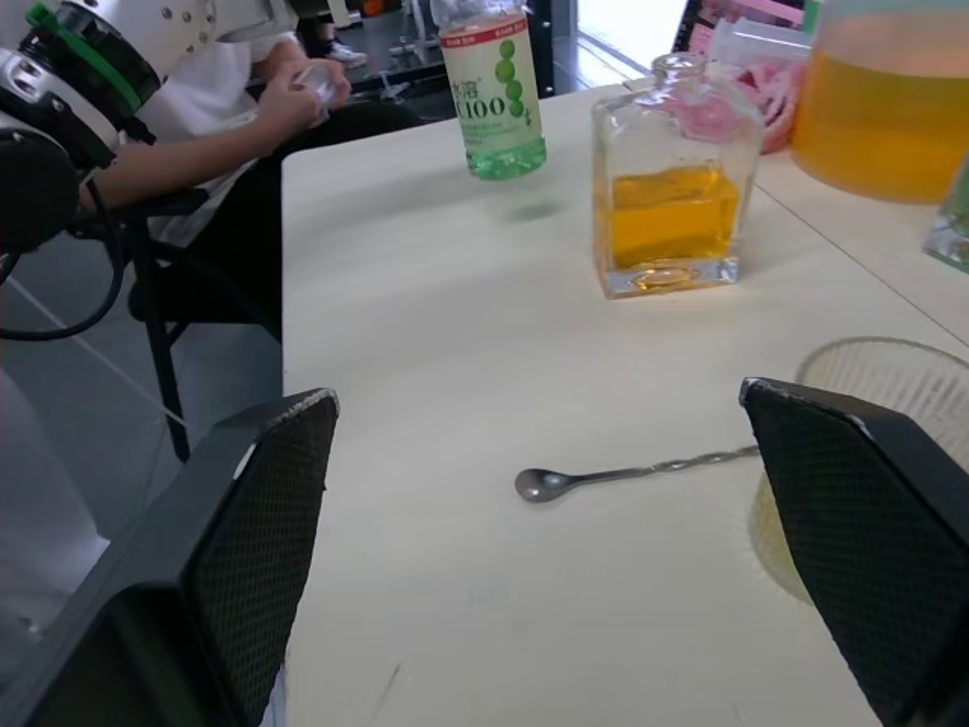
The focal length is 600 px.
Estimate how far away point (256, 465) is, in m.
0.070
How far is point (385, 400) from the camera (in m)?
0.352
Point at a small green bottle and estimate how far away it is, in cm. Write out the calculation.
Position in the image: (486, 44)
Edges: (453, 93), (535, 74)
Span in the image = √((535 - 453)² + (93 - 74)²) = 84 px
Physical span ≈ 6.2 cm
Distance from the camera = focal length × physical span / span in the image = 600 × 6.2 / 84 = 44.3 cm
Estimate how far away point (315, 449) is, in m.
0.093
